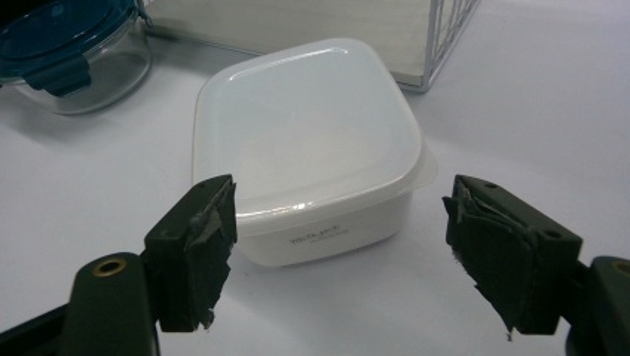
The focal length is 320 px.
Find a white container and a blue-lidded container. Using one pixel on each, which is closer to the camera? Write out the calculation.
White container: at (312, 149), depth ≈ 15.7 cm
Blue-lidded container: at (67, 45), depth ≈ 27.3 cm
Comparison: 15.7 < 27.3
Closer to the camera: white container
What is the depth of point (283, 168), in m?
0.153
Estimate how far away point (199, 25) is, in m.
0.365
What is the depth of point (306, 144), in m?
0.159
